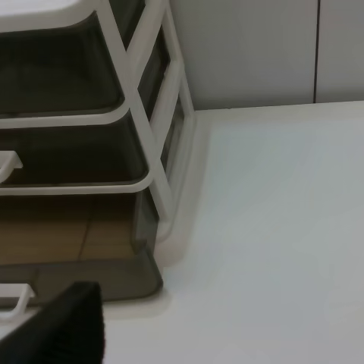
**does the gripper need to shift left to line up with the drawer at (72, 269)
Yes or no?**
Yes.

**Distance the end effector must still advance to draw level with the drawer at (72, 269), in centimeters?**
~27.1 cm.

